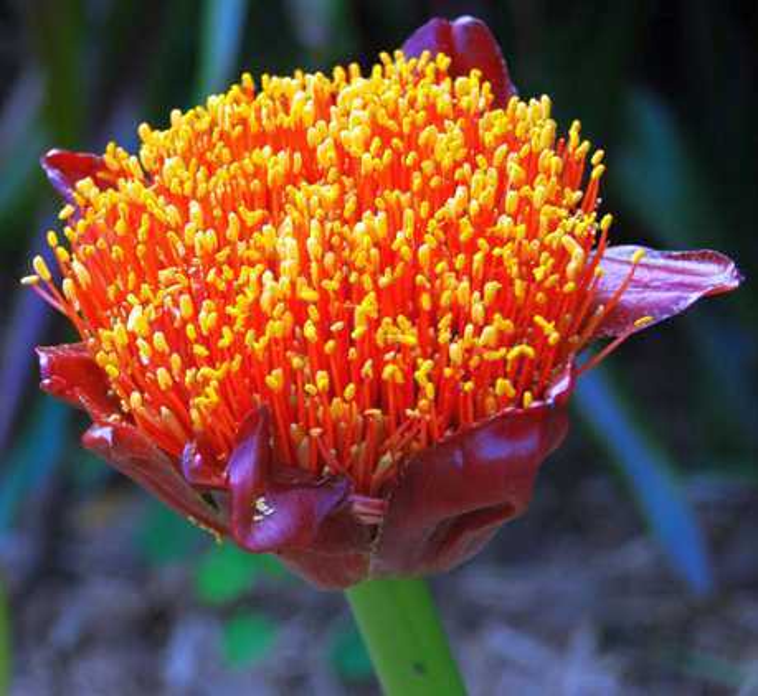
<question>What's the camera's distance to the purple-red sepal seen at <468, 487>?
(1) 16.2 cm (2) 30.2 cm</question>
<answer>(2)</answer>
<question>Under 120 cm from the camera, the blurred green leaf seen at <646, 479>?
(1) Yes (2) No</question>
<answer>(1)</answer>
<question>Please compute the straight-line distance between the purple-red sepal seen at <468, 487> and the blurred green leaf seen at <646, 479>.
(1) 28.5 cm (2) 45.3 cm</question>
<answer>(1)</answer>
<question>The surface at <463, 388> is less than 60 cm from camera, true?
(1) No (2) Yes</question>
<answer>(2)</answer>
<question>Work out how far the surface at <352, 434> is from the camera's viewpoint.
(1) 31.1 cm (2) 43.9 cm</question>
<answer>(1)</answer>
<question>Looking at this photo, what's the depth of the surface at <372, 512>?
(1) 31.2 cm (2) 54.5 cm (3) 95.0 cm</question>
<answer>(1)</answer>
